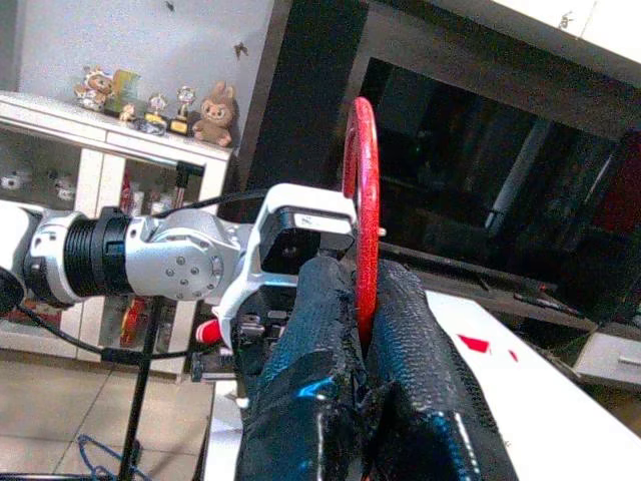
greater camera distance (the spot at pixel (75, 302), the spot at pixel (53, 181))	spot at pixel (53, 181)
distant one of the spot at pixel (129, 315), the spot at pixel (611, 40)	spot at pixel (129, 315)
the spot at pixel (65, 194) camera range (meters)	1.201
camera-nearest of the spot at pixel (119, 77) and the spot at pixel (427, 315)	spot at pixel (427, 315)
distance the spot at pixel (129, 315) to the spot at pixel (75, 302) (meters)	1.089
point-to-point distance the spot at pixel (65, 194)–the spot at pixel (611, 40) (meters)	1.581
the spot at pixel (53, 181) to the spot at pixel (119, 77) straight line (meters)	0.376
